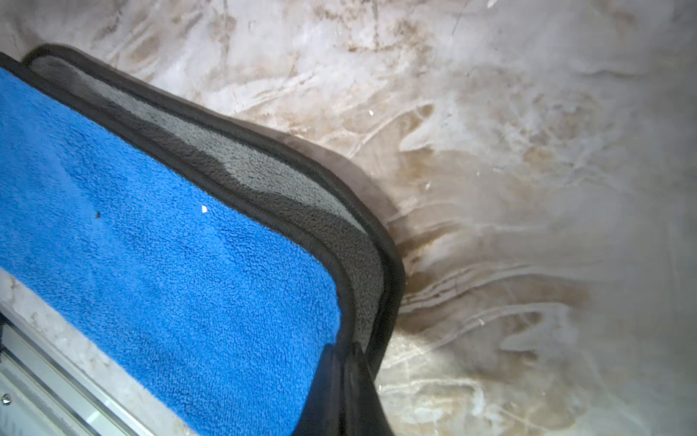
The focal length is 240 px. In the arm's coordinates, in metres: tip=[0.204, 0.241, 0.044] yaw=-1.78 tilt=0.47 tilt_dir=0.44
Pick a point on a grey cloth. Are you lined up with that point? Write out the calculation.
Grey cloth: at (262, 179)
Where the gripper would land: (359, 325)
Error right in the image ~ -0.053 m
Error up in the image ~ 0.065 m
Image right, in the arm's axes = (cos(yaw), sin(yaw)) = (cos(-1.78), sin(-1.78)) = (-0.208, -0.978)
Image up, in the arm's axes = (-sin(yaw), cos(yaw)) = (0.978, -0.208)
Move = error right * image right + error up * image up = -0.053 * (-0.208, -0.978) + 0.065 * (0.978, -0.208) = (0.075, 0.038) m
New position = tip + move = (0.204, 0.241) + (0.075, 0.038) = (0.279, 0.279) m
Length of the move = sqrt(0.075**2 + 0.038**2) = 0.084 m
Lined up (within 0.02 m)? 0.084 >= 0.02, so no
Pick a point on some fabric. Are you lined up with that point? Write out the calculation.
Fabric: at (197, 295)
Where the gripper would land: (359, 325)
Error right in the image ~ -0.097 m
Error up in the image ~ 0.003 m
Image right, in the arm's axes = (cos(yaw), sin(yaw)) = (cos(-1.78), sin(-1.78)) = (-0.208, -0.978)
Image up, in the arm's axes = (-sin(yaw), cos(yaw)) = (0.978, -0.208)
Move = error right * image right + error up * image up = -0.097 * (-0.208, -0.978) + 0.003 * (0.978, -0.208) = (0.023, 0.094) m
New position = tip + move = (0.204, 0.241) + (0.023, 0.094) = (0.227, 0.335) m
Length of the move = sqrt(0.023**2 + 0.094**2) = 0.097 m
Lined up (within 0.02 m)? 0.097 >= 0.02, so no
